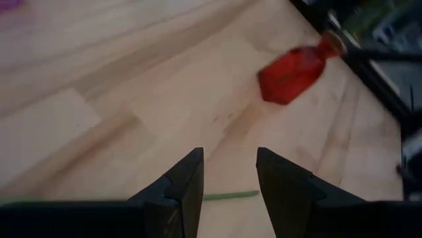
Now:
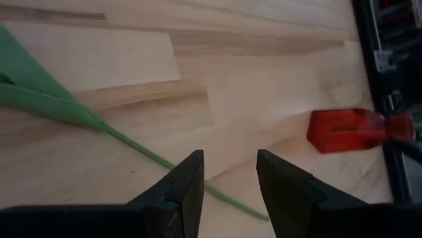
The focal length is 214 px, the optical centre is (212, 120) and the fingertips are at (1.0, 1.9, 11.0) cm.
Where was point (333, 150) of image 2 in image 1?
[293, 95]
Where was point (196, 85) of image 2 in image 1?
[122, 117]
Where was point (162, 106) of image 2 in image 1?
[96, 154]
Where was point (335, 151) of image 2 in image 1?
[296, 94]
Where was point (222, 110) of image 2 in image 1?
[161, 123]
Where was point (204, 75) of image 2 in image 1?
[127, 103]
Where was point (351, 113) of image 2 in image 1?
[290, 56]
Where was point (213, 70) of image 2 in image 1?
[134, 93]
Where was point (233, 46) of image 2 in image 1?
[143, 62]
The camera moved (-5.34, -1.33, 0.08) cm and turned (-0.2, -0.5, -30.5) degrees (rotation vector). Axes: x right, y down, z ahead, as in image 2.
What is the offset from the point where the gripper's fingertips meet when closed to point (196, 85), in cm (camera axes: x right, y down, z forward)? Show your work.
Match in image 1: (122, 117)
Lens distortion: small
Corrected for the turn = (122, 117) rotated by (0.2, 0.5, 30.5) degrees = (138, 72)
Parallax in x = 138 - 196 = -58 px
Pixels from centre = 138 - 212 = -74 px
Depth = (focal length * move right - pixels from centre * move ahead) / parallax = (214 * (-5.34) - (-74) * 0.08) / (-58) = (-1142.76 - (-5.92)) / (-58) = -1136.84 / (-58) = 19.6 cm
Right of the camera = (x - centre x) * depth / focal length = (196 - 212) * 19.6 / 214 = -1.5 cm
Down from the camera = (y - centre y) * depth / focal length = (85 - 120) * 19.6 / 214 = -3.2 cm
From the fingertips = (right, down, depth) - fingertips = (-1.5, -3.2, 19.6) - (1.0, 1.9, 11.0) = (-2.5, -5.1, 8.6) cm
Is that point where the fingertips would close? no
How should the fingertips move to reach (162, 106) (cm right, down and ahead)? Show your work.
Match in image 1: (96, 154)
Lens distortion: small
Corrected for the turn = (96, 154) rotated by (0.2, 0.5, 30.5) degrees = (97, 90)
Parallax in x = 97 - 162 = -65 px
Pixels from centre = 97 - 212 = -115 px
Depth = (focal length * move right - pixels from centre * move ahead) / parallax = (214 * (-5.34) - (-115) * 0.08) / (-65) = (-1142.76 - (-9.2)) / (-65) = -1133.56 / (-65) = 17.4 cm
Right of the camera = (x - centre x) * depth / focal length = (162 - 212) * 17.4 / 214 = -4.1 cm
Down from the camera = (y - centre y) * depth / focal length = (106 - 120) * 17.4 / 214 = -1.1 cm
From the fingertips = (right, down, depth) - fingertips = (-4.1, -1.1, 17.4) - (1.0, 1.9, 11.0) = (-5.1, -3.0, 6.4) cm
Is that point where the fingertips would close? no
